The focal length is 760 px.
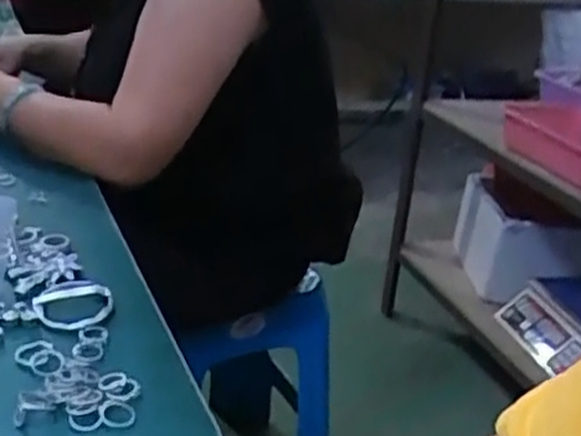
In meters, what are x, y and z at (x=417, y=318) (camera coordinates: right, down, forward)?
(0.307, 0.243, 1.858)

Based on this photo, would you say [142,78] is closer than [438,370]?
Yes

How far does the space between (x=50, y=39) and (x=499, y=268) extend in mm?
956

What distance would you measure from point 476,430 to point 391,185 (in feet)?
2.439

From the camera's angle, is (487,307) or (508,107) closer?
(508,107)

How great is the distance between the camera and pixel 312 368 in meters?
1.154

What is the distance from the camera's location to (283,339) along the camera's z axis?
3.599 ft

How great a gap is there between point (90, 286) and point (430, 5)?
108.4 centimetres

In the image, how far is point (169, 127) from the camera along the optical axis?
0.914 metres

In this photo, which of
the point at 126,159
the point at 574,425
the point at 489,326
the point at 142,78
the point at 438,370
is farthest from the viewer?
the point at 438,370

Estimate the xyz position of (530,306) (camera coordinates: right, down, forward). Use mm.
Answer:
(454, 167, 1464)

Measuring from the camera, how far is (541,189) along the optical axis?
1548 mm

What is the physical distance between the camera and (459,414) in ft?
5.578

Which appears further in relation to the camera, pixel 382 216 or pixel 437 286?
pixel 382 216

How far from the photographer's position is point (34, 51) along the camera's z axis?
0.925 meters

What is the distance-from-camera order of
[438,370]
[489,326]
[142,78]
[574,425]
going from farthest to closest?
1. [438,370]
2. [489,326]
3. [142,78]
4. [574,425]

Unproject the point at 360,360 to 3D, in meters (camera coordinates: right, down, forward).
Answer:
(0.166, 0.338, 1.815)

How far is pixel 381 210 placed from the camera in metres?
2.154

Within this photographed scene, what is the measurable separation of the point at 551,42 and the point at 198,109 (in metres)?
1.781

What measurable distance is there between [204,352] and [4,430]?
0.573m

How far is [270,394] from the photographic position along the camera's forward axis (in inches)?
57.00

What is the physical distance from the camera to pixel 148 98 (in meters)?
0.820

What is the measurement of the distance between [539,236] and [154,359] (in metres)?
1.111
